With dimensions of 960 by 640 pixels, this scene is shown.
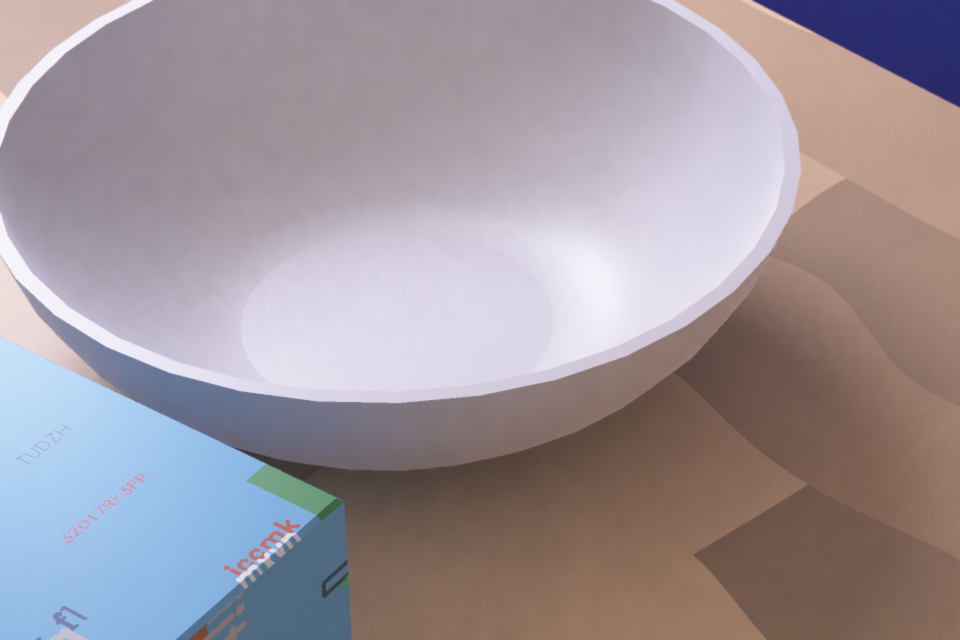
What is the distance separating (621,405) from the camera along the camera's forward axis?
0.46 metres

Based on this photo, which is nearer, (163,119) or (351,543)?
(351,543)

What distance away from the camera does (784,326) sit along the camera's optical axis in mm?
521

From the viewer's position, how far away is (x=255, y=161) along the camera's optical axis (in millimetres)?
546

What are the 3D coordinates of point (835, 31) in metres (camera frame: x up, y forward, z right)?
(0.077, 0.703, 0.095)

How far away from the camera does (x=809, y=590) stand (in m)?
0.46

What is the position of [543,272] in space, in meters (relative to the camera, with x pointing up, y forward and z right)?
(0.010, 0.529, 0.013)

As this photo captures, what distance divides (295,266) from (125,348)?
0.09 m

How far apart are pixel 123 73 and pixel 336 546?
185mm

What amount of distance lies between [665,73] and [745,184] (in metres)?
0.04

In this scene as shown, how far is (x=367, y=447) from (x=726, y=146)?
11.2 cm

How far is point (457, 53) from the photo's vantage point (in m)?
0.55

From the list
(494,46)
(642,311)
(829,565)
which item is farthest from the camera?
(494,46)

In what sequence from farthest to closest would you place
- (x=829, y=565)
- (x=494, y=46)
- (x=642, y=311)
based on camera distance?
(x=494, y=46) → (x=642, y=311) → (x=829, y=565)

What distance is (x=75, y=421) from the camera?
1.263 feet

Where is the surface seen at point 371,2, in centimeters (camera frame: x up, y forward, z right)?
(6.7, 55.3, -2.3)

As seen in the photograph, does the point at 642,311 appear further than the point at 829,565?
Yes

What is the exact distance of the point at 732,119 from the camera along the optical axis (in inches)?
20.30

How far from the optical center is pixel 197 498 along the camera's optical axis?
0.37m

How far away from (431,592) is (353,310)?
7.9cm

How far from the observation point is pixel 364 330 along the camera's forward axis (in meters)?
0.51

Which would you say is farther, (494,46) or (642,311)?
(494,46)

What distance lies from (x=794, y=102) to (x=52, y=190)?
0.566 ft
